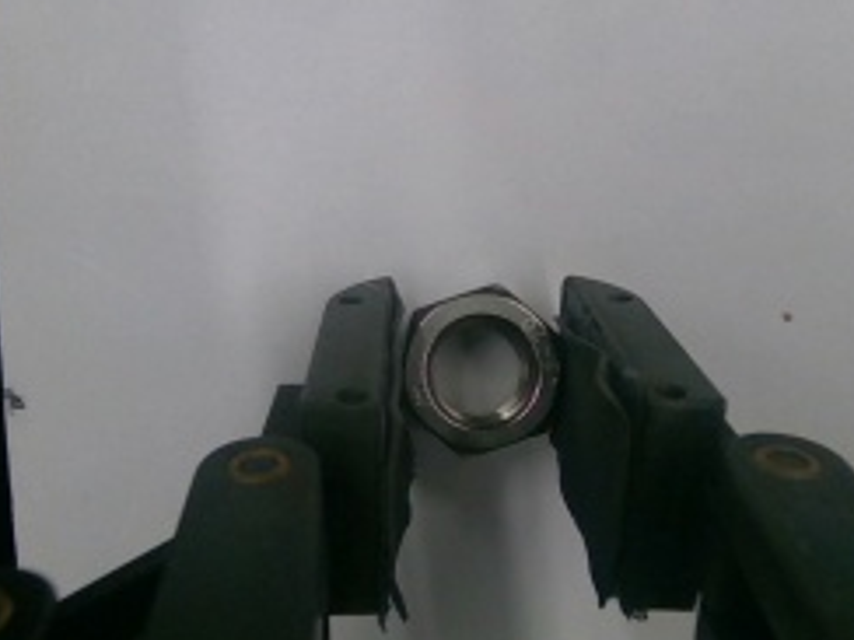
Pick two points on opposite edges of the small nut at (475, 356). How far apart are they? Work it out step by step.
True size ≈ 1.8 cm
Opposite edges: (457, 300), (505, 446)
Size in pixels = sqrt((505 - 457)^2 + (446 - 300)^2) = 154 px
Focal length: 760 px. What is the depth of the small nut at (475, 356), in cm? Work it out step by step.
Depth = focal length * true size / size in pixels = 760 * 1.8 / 154 = 8.9 cm
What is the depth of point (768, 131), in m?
0.11
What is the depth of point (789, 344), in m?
0.11
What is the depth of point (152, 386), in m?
0.11
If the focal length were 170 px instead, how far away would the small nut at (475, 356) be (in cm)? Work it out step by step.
Depth = focal length * true size / size in pixels = 170 * 1.8 / 154 = 2.0 cm
